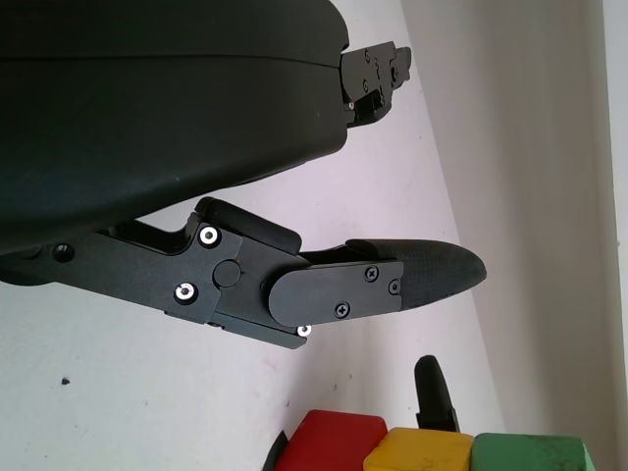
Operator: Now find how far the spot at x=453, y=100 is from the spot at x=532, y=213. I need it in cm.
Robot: 17.5 centimeters
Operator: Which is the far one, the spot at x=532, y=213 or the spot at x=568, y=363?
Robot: the spot at x=568, y=363
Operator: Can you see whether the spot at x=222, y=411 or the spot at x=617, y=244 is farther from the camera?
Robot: the spot at x=617, y=244
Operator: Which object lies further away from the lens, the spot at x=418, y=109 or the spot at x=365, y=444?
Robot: the spot at x=418, y=109
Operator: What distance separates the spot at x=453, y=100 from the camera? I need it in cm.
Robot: 46.4 centimeters
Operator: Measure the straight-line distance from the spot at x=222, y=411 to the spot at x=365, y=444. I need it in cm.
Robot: 7.5 centimeters
